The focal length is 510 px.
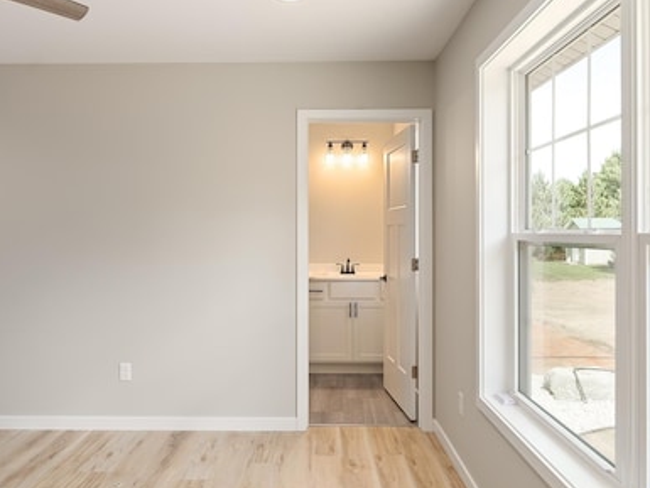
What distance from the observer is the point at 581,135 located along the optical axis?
1824 millimetres

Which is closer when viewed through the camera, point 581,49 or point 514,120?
point 581,49

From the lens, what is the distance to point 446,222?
3075 mm

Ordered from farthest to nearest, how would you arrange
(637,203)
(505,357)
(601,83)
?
1. (505,357)
2. (601,83)
3. (637,203)

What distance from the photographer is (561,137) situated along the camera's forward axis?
1.98 metres

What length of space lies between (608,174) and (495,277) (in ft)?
2.73

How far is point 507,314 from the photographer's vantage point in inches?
95.0

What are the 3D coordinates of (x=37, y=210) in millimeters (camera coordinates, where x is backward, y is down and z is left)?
(-3340, -228, 1921)

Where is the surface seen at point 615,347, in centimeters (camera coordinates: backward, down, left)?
(-157, 30, -86)

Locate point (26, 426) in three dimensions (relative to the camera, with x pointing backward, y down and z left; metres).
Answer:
(-3.37, 1.20, 1.98)

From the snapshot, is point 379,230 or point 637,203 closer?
point 637,203

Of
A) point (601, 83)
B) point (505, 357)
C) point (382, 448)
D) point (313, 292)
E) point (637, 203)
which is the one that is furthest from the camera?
point (313, 292)

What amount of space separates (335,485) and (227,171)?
1.97 m

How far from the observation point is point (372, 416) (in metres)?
3.68

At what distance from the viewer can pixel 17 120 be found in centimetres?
332

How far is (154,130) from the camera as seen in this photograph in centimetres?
333

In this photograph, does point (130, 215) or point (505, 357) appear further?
point (130, 215)

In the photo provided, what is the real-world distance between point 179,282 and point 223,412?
901mm

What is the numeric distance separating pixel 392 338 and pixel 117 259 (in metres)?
2.09

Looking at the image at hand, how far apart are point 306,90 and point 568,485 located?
2.62 m

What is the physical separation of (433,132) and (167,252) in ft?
6.31

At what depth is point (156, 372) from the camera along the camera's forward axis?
3.38 m

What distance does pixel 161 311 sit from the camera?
11.0 ft
